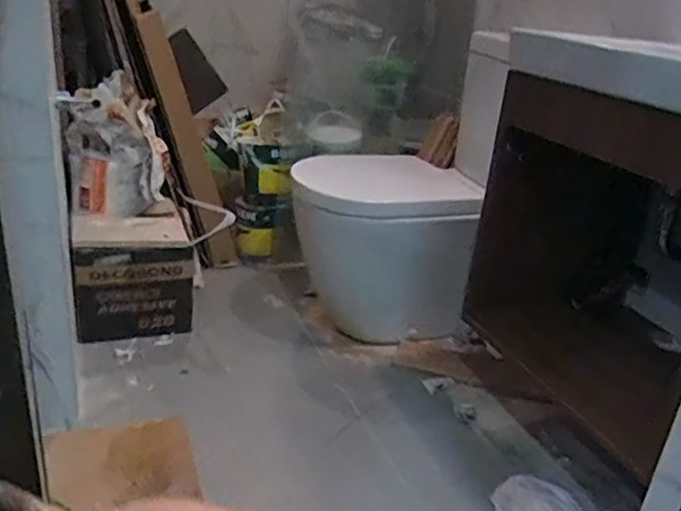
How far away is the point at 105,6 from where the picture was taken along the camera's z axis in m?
1.600

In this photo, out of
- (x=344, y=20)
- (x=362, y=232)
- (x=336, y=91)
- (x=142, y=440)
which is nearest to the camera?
(x=142, y=440)

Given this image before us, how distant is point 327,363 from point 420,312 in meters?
0.293

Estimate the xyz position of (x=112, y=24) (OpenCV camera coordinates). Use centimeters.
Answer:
(-58.7, -59.6, 161.7)

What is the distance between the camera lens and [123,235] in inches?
57.46

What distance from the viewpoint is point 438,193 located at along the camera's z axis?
5.551 ft

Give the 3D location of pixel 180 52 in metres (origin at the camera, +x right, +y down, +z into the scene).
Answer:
(-0.653, -0.829, 2.559)

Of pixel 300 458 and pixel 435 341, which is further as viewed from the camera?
pixel 435 341

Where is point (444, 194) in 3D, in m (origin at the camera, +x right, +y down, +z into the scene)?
(0.285, -0.165, 1.689)

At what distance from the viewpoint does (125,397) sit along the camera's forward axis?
133.7 cm

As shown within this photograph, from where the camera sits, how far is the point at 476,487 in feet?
4.115

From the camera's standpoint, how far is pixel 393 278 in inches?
62.88

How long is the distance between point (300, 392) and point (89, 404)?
45.5 centimetres

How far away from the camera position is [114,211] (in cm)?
151.7

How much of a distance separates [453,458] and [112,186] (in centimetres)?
100.5

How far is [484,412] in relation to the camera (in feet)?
4.670

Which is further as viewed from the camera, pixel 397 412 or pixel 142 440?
pixel 397 412

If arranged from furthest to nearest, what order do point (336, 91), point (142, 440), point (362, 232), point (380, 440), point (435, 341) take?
point (336, 91) > point (435, 341) > point (362, 232) > point (380, 440) > point (142, 440)

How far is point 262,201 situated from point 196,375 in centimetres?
67.6

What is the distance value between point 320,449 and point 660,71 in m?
0.946

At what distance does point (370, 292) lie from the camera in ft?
5.419

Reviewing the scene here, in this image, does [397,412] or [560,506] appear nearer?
[560,506]

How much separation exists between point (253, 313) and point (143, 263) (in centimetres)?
31.9
